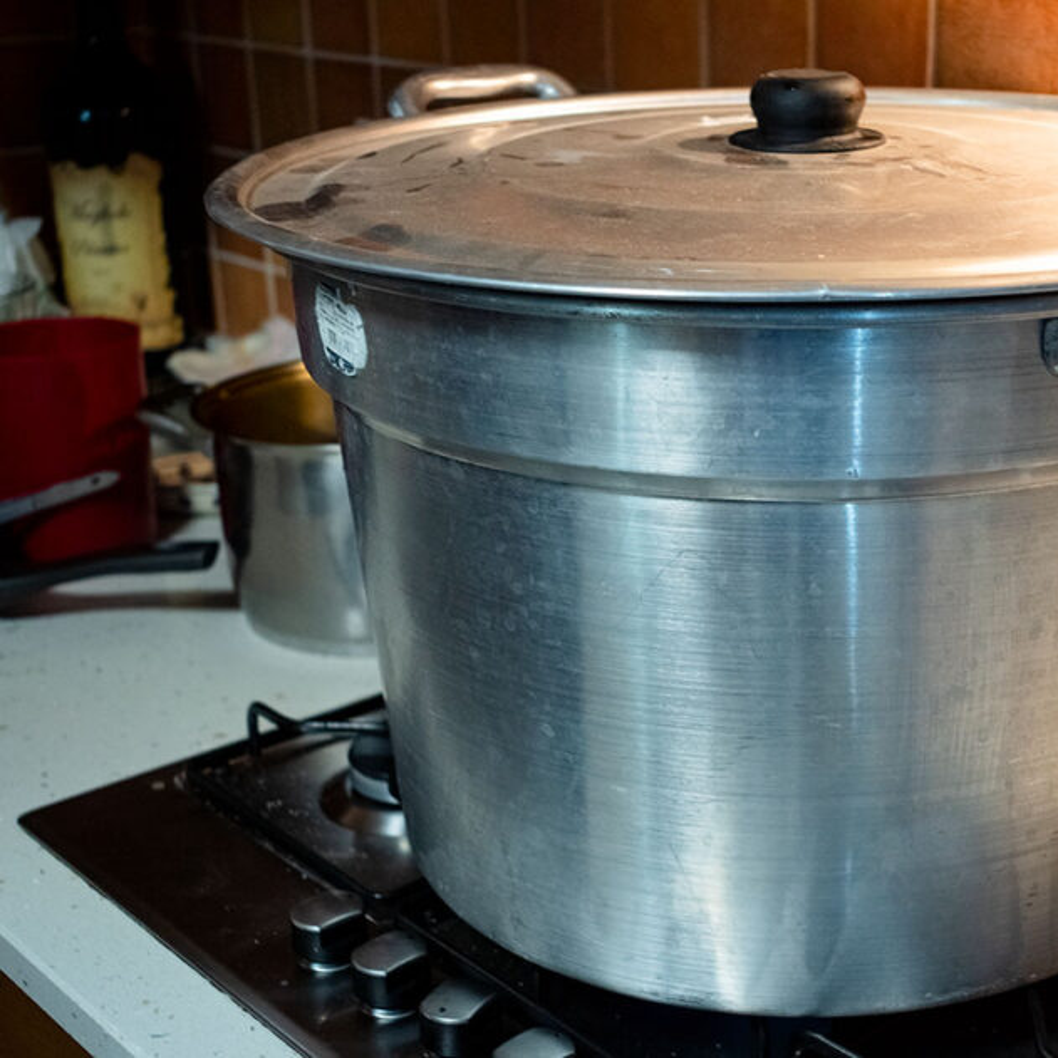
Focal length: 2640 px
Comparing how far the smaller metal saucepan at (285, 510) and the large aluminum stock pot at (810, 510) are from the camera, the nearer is the large aluminum stock pot.
